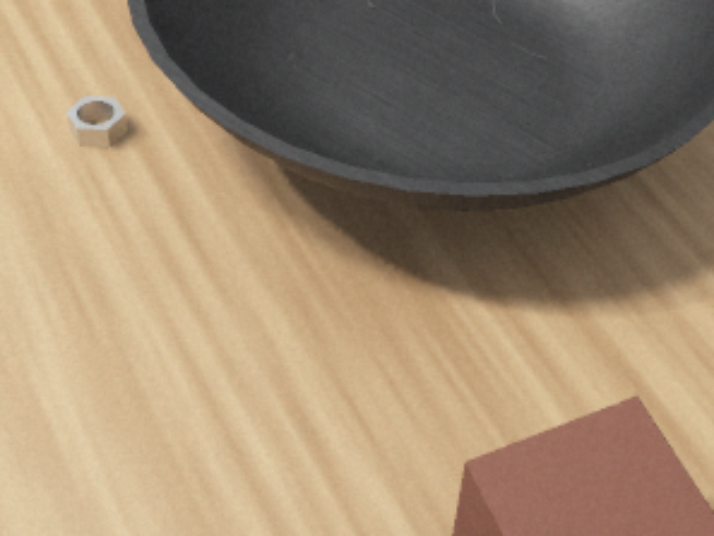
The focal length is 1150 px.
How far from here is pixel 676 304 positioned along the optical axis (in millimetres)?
218

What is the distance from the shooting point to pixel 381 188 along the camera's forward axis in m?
0.20

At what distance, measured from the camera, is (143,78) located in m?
0.26

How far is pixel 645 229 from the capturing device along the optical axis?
0.23 metres

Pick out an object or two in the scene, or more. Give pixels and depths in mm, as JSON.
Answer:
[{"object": "bowl", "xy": [438, 13], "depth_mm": 269}, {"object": "nut", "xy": [97, 111], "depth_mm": 246}]

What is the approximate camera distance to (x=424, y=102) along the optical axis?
0.814 ft

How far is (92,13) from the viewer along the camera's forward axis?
27.0cm
